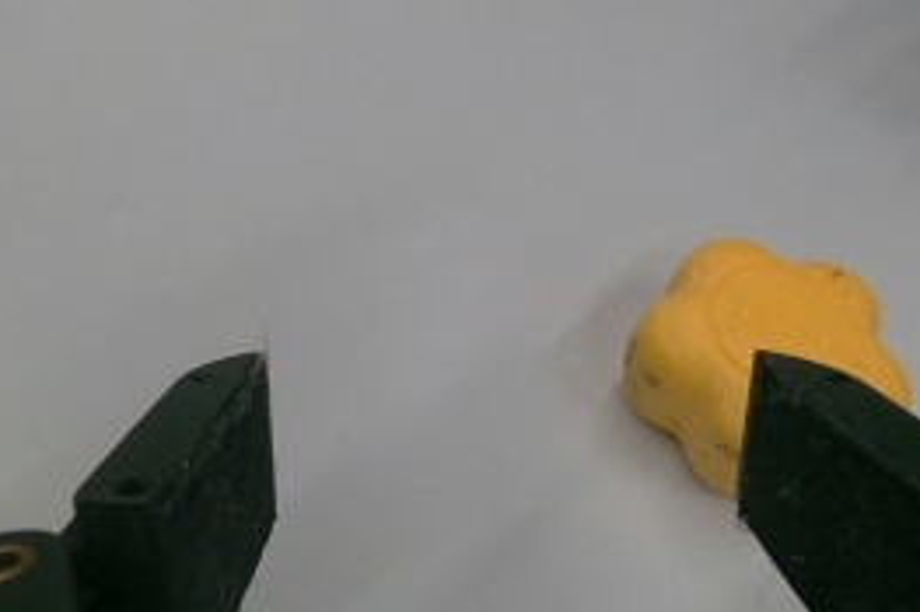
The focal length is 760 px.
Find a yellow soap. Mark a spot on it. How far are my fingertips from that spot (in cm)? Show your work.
Where the fingertips would meet: pixel (491, 411), depth ≈ 11.4 cm
Yellow soap: pixel (750, 299), depth ≈ 18.1 cm
Forward = object depth - fingertip depth = 18.1 - 11.4 = 6.7 cm
Right of the fingertips ≈ 6.7 cm
Down from the fingertips ≈ -2.2 cm
Distance = sqrt(forward^2 + right^2 + down^2) = sqrt(6.7^2 + 6.7^2 + (-2.2)^2) = 9.7 cm
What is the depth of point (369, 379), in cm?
20.5
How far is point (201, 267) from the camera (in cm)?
22.4
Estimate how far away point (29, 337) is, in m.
0.21
